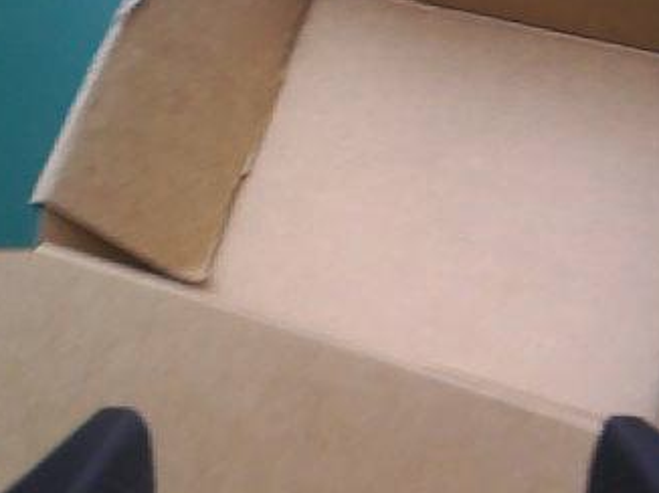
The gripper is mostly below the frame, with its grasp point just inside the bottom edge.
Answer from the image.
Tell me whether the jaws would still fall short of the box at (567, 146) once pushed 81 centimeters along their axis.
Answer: No.
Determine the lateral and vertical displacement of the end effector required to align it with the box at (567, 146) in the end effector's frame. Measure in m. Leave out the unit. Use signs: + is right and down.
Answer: (0.092, 0.056)
